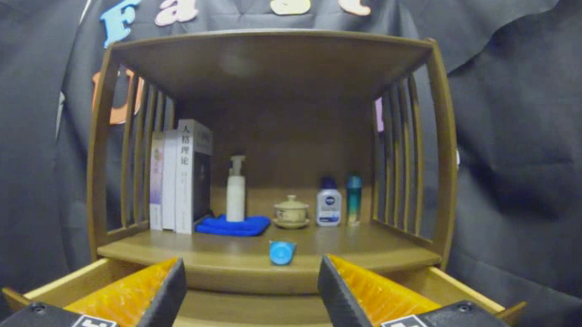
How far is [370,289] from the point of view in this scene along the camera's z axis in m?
0.113

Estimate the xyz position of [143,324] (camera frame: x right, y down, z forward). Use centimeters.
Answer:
(-5.2, 7.1, 7.2)

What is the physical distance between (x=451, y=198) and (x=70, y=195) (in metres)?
1.327

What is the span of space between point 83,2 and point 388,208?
1.727 meters

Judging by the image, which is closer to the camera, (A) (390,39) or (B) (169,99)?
(A) (390,39)

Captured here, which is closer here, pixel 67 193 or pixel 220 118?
pixel 220 118

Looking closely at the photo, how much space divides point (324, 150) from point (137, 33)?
1.055m

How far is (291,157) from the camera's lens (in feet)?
2.150

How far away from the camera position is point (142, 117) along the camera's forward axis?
18.39 inches

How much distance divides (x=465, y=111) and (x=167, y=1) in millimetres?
1421

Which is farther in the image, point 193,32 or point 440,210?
point 193,32

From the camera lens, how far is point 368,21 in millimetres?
1048

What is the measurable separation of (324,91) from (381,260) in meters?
0.438

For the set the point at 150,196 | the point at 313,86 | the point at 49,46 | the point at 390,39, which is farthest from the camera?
the point at 49,46

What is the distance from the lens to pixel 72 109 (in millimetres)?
897

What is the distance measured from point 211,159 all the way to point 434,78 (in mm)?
518

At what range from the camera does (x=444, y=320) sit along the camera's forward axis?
0.068m

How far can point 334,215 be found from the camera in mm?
631

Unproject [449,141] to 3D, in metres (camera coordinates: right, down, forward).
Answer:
(0.239, -0.035, 0.354)

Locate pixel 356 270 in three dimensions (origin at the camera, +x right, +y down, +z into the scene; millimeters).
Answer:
(37, 66, 133)

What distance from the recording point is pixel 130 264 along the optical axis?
0.325 m

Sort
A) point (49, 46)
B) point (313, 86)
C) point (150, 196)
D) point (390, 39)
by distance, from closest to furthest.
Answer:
point (390, 39)
point (150, 196)
point (313, 86)
point (49, 46)

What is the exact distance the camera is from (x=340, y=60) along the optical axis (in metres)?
0.441
